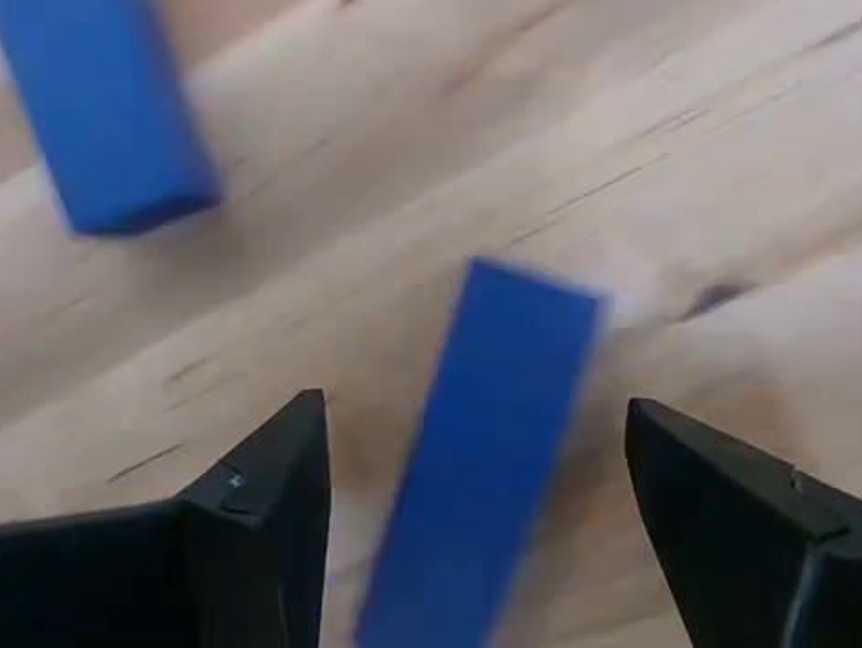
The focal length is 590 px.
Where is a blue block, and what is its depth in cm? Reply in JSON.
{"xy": [82, 40], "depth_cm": 10.3}
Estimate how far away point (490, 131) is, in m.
0.113
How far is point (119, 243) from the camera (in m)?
0.120
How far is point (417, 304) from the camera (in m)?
0.117
